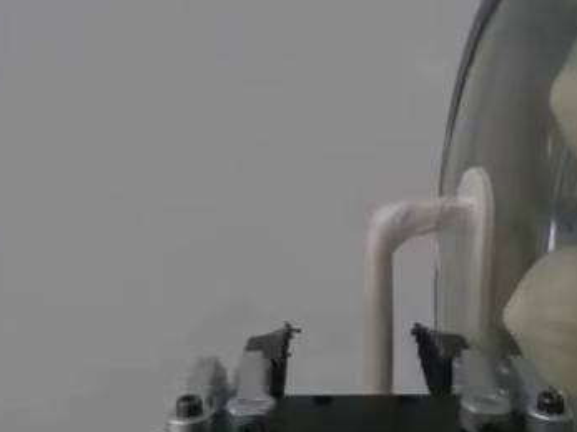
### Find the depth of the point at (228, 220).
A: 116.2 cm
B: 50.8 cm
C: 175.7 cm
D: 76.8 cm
B

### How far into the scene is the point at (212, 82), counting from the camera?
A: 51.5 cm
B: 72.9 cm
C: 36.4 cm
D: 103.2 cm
A

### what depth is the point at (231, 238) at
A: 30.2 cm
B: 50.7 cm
B

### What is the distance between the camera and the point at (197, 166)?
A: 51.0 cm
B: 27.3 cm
A

